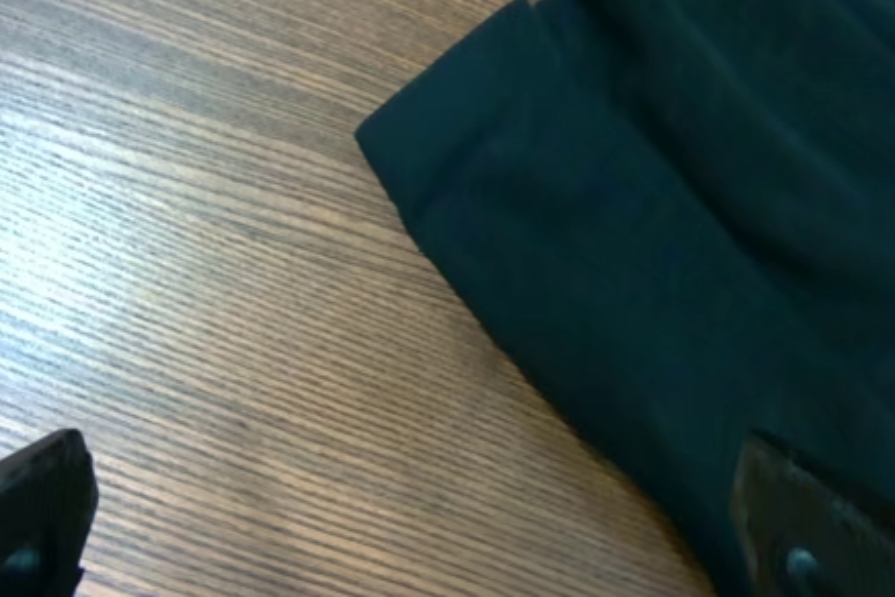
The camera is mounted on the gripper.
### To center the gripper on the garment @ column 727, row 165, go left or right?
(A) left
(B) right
(B)

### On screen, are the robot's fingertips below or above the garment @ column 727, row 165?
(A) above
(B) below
(B)

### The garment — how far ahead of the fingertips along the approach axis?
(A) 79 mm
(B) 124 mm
(B)

